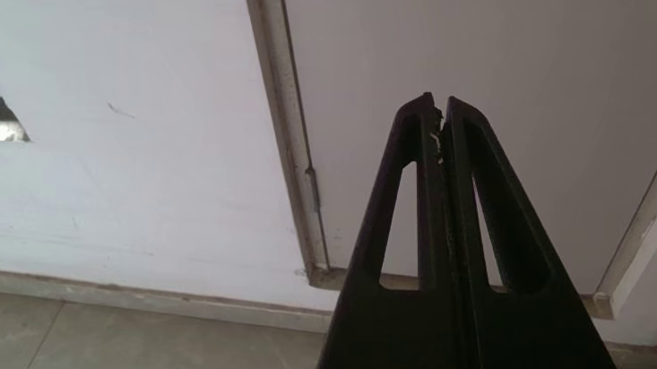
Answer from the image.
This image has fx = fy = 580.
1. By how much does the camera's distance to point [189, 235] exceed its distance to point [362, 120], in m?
0.258
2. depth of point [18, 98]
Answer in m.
0.835
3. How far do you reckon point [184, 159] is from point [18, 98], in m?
0.233
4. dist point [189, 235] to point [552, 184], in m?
0.612
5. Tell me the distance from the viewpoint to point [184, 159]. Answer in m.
0.876
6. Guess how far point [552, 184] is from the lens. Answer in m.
0.811
